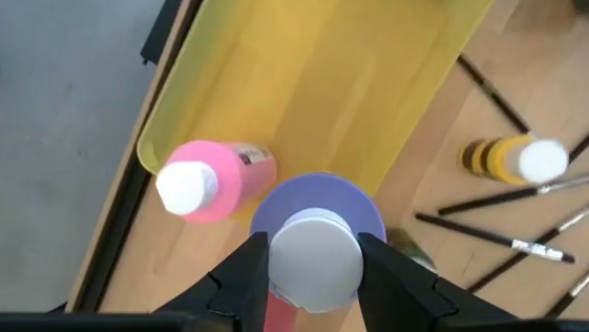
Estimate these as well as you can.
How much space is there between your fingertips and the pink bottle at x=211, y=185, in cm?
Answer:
8.9
